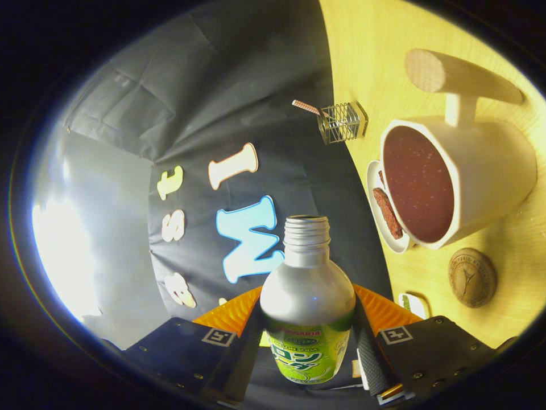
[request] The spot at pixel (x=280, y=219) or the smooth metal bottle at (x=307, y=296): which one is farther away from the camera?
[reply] the spot at pixel (x=280, y=219)
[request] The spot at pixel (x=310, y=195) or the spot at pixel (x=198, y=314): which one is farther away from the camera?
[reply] the spot at pixel (x=198, y=314)
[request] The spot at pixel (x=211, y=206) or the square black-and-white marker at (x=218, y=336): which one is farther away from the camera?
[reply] the spot at pixel (x=211, y=206)
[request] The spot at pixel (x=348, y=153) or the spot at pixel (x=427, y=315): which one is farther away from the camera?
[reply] the spot at pixel (x=348, y=153)
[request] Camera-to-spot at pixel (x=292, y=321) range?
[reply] 8.5cm
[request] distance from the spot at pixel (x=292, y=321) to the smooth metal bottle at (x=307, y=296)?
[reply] 2.0cm
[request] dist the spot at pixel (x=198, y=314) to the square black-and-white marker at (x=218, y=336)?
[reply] 96.4cm
